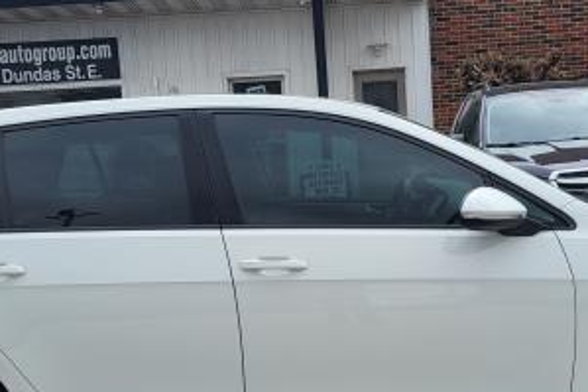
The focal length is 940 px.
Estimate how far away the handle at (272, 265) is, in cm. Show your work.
Endpoints: (237, 265), (307, 264)
Physical span ≈ 22.6 cm
Apparent span = √((307 − 237)² + (265 − 264)²) = 70 px
Depth = focal length × physical span / apparent span = 940 × 22.6 / 70 = 303.5 cm
